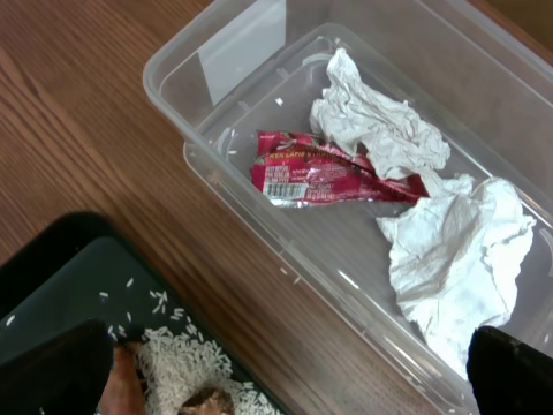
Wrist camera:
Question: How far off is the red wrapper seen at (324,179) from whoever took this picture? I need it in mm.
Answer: 281mm

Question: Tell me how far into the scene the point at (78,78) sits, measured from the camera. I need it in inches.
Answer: 12.8in

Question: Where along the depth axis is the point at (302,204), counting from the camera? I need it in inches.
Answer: 11.6in

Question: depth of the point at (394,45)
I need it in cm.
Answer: 30.2cm

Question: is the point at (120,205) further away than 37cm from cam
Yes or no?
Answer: No

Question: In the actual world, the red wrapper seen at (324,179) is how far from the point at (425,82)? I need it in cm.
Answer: 12.5cm

